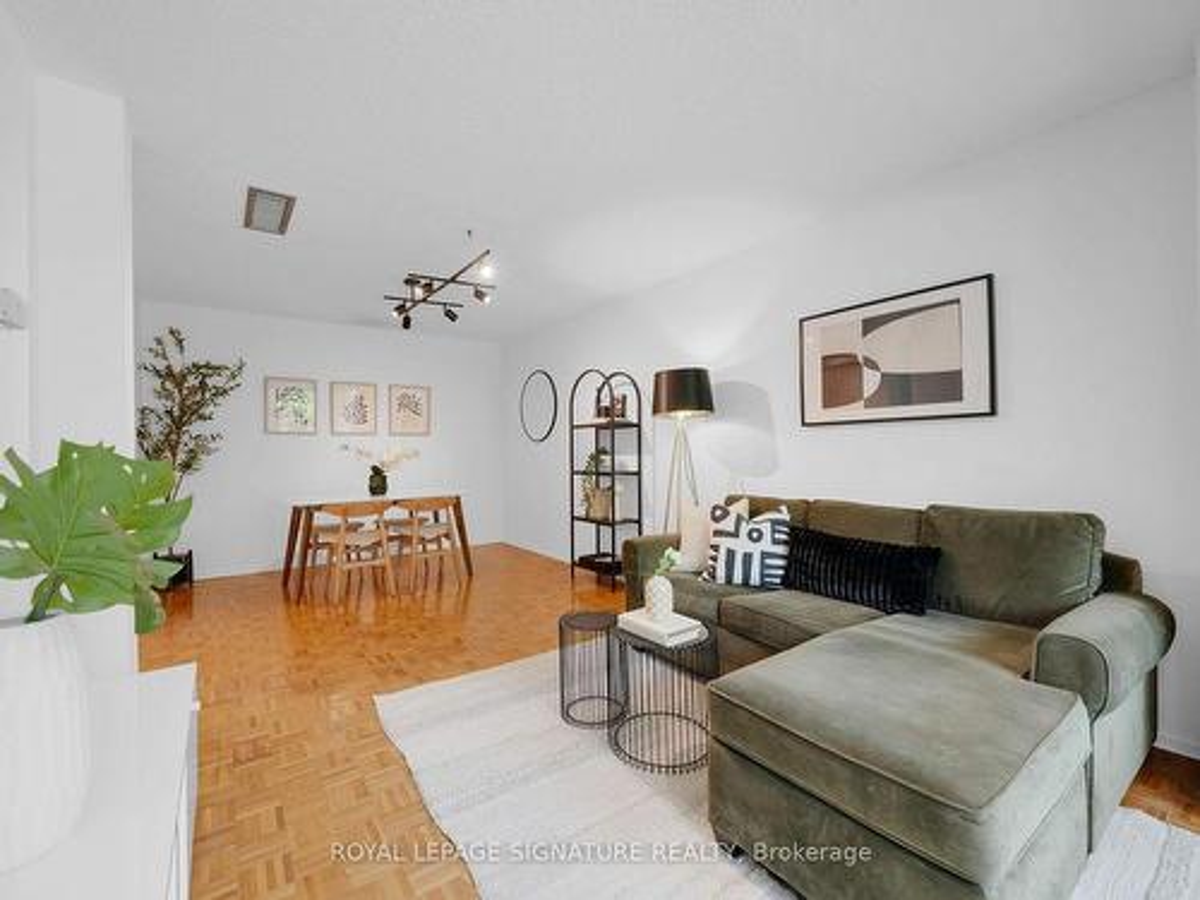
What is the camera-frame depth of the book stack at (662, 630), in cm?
209.0
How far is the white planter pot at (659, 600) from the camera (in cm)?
216.0
